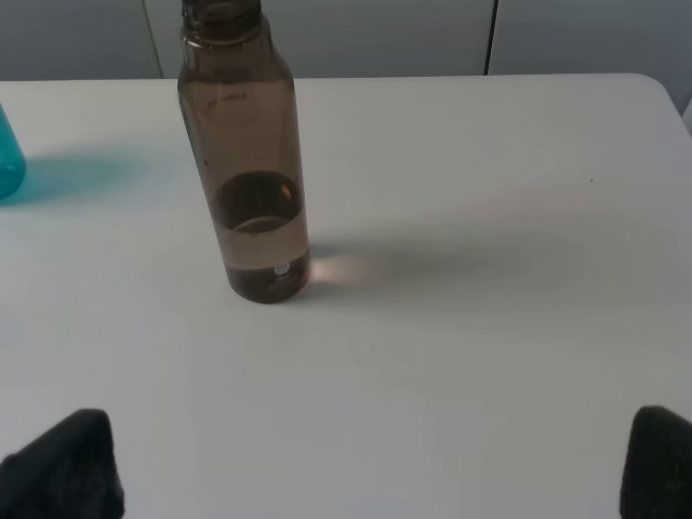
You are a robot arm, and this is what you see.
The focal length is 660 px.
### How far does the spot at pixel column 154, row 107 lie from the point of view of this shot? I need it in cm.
~62.6 cm

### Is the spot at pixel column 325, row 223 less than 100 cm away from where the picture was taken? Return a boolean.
True

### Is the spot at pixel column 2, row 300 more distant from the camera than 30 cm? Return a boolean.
True

